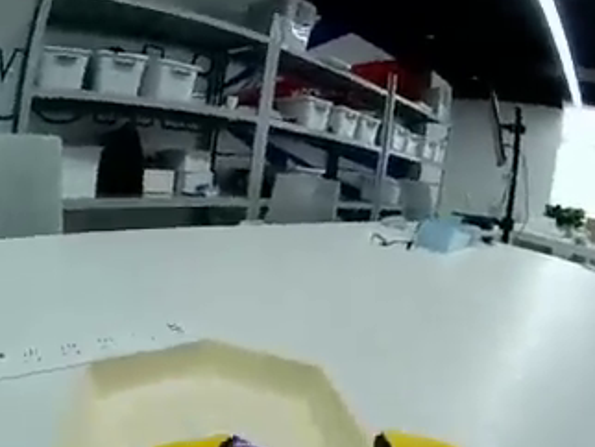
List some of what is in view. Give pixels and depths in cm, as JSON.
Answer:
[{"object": "cream container", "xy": [163, 394], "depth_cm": 27.5}, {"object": "power strip", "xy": [71, 353], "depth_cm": 31.7}]

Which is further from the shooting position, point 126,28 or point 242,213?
point 242,213

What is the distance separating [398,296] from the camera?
644 millimetres

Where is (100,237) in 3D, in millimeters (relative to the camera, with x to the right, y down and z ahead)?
(-459, 23, 832)

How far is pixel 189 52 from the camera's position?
8.611ft

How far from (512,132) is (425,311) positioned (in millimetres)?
1676

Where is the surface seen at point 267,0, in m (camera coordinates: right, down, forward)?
(-0.225, -1.668, 2.569)

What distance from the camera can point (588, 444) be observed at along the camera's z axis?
0.23 m

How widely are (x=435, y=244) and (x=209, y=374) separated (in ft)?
3.29

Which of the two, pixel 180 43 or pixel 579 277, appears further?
pixel 180 43

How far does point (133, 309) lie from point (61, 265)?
24.3 cm

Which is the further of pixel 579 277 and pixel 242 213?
pixel 242 213

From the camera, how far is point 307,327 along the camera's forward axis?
468 millimetres

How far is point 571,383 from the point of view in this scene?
0.35 m

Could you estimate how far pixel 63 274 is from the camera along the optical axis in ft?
1.78

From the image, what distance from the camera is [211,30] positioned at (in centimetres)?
217.4

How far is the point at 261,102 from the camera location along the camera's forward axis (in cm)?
240.7

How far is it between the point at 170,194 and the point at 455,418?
2.29 metres
